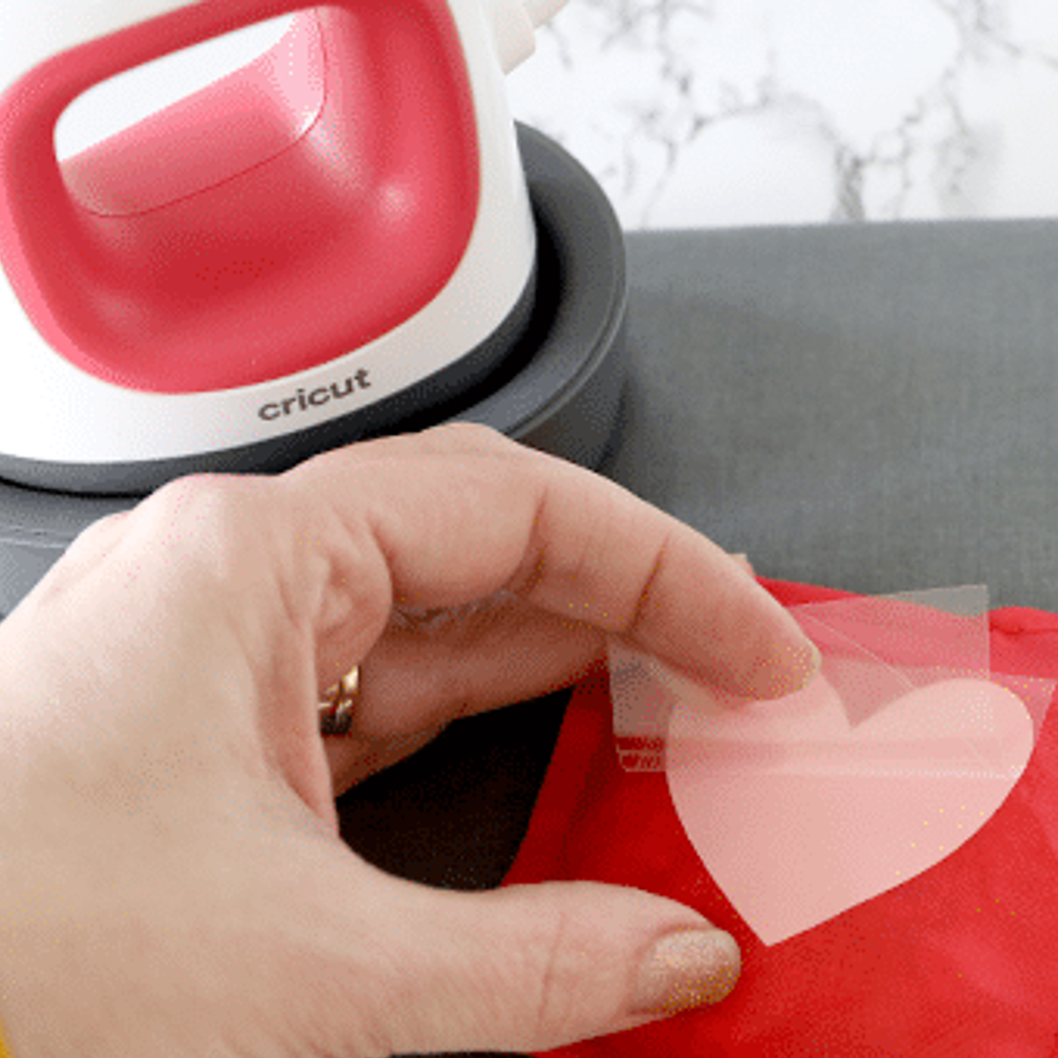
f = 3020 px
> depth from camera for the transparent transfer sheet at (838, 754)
I'd estimate 51.5 cm.
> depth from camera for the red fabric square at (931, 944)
I'd estimate 49.3 cm.
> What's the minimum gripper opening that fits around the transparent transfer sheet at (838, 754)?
Around 6.7 cm across.
